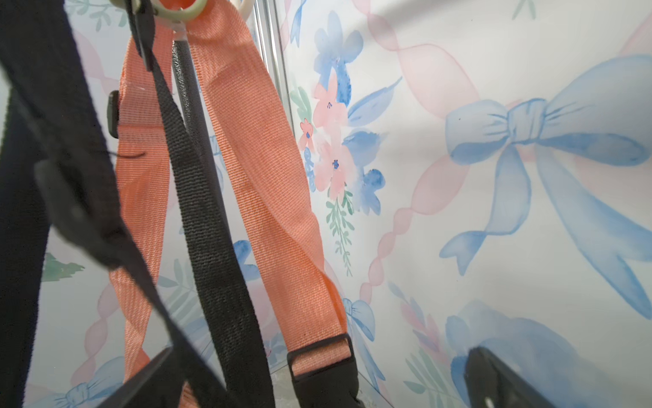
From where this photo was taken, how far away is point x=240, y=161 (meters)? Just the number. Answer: 0.175
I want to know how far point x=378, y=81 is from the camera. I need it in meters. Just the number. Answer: 0.340
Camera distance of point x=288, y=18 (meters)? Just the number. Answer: 0.474
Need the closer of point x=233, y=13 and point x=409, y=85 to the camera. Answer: point x=233, y=13
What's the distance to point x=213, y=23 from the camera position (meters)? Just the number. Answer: 0.162
